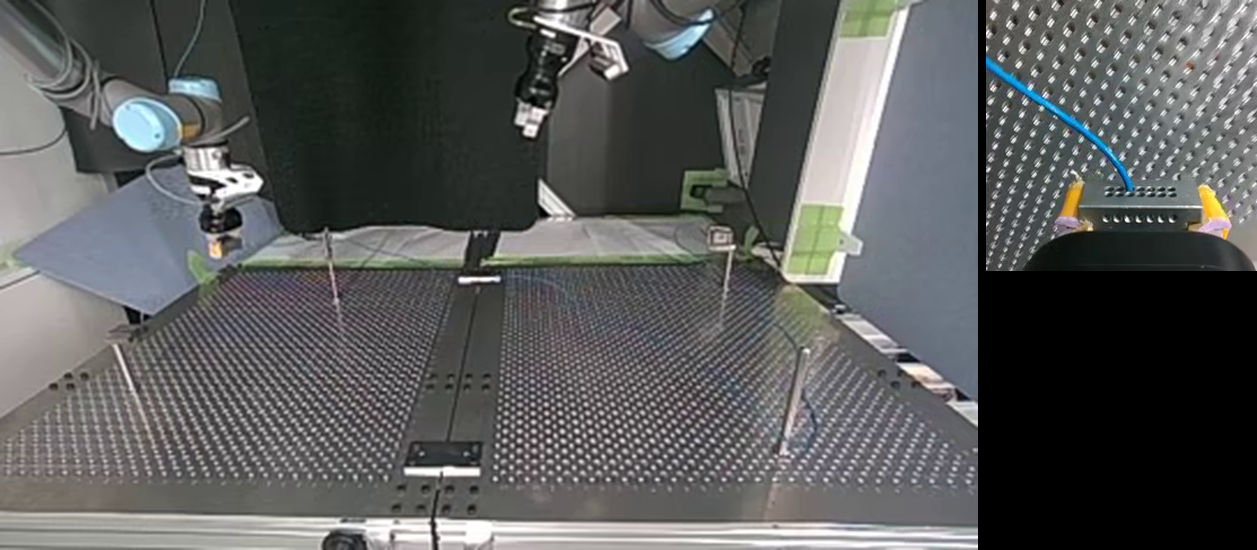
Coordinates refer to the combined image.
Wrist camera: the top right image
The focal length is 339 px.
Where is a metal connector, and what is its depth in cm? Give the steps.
Location: (1141, 213)
Opposite edges: (1075, 206), (1202, 204)
Span in the image = √((1202 − 1075)² + (206 − 204)²) = 127 px
Actual span ≈ 4.3 cm
Depth = focal length × actual span ÷ span in the image = 339 × 4.3 ÷ 127 = 11.5 cm
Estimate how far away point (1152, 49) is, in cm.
27.2
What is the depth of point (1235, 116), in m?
0.297
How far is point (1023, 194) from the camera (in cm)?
34.9
